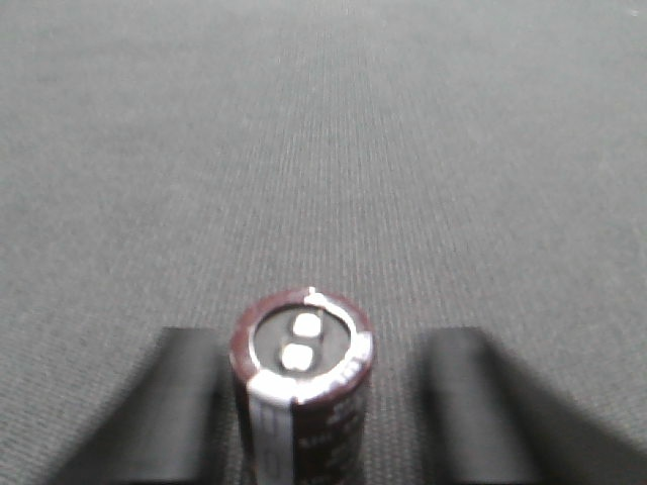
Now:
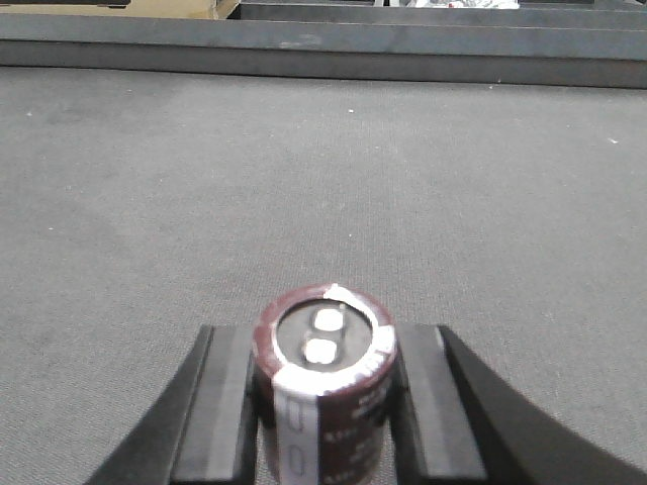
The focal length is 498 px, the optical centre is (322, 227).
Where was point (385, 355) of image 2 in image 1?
moved
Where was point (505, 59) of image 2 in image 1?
out of view
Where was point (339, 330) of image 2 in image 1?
moved
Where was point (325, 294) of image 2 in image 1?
moved
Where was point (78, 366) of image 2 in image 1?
out of view
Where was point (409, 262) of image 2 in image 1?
[402, 116]
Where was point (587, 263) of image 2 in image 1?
[640, 115]
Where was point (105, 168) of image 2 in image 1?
out of view
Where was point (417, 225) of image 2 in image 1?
[407, 80]
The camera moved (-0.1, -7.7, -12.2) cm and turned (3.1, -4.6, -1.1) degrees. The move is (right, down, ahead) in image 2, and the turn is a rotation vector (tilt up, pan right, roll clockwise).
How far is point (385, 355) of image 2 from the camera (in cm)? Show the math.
Same point in image 1: it moved, so can't triangulate
Depth by eye ≈ 9.5 cm
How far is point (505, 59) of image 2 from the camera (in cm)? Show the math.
Same point in image 1: out of view, so can't triangulate
Depth by eye ≈ 74.2 cm
